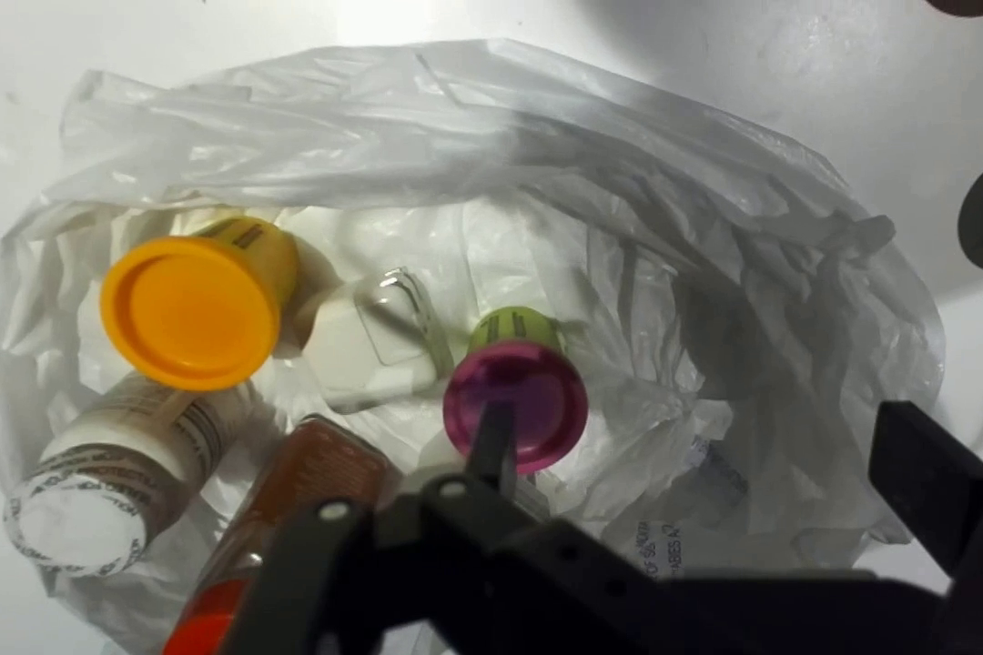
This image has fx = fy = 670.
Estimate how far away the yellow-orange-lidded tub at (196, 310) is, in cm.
21.5
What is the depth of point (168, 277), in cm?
20.7
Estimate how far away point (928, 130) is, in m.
0.26
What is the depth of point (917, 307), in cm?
26.5
